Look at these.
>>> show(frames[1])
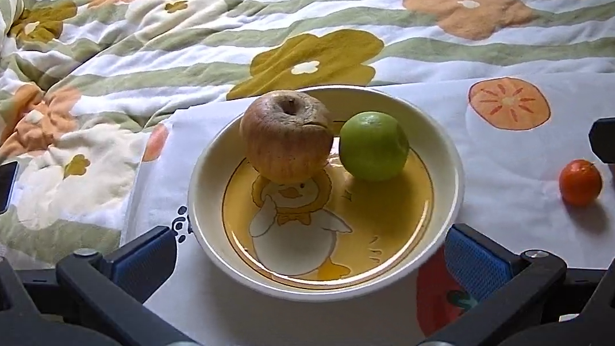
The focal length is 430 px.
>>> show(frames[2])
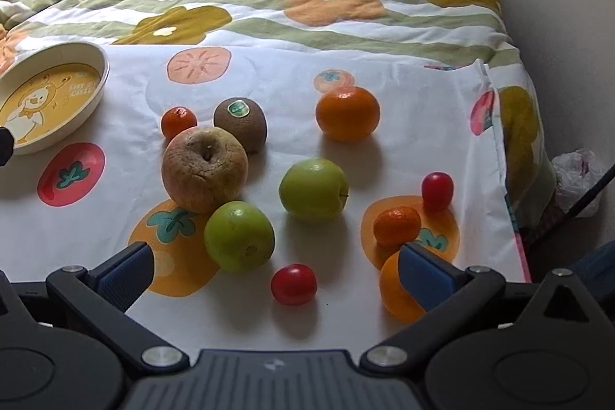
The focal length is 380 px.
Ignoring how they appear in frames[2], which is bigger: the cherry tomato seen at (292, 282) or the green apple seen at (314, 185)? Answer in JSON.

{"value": "green apple"}

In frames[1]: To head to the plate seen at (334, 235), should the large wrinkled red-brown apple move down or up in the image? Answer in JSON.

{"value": "down"}

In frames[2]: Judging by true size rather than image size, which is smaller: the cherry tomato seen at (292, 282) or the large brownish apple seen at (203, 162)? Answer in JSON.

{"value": "cherry tomato"}

